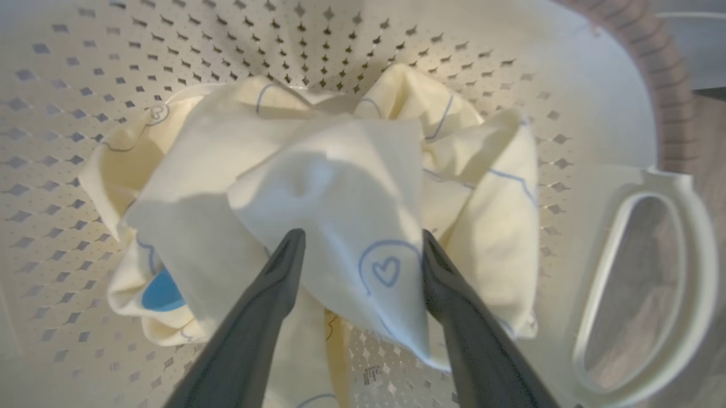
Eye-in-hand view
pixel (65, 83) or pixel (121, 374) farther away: Pixel (121, 374).
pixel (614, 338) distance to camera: 4.2 in.
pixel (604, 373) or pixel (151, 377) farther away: Pixel (151, 377).
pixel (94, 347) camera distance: 5.9 in.
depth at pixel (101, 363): 5.9 in.
